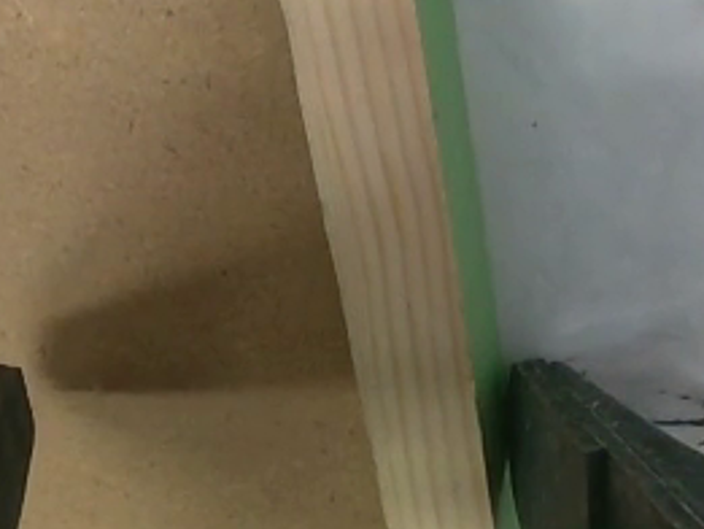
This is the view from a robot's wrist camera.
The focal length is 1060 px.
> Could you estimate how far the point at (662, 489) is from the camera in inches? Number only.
3.8
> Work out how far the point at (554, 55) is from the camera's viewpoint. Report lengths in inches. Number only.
5.2
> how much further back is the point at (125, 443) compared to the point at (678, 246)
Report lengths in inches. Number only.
1.2
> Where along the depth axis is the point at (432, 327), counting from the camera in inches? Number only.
5.1
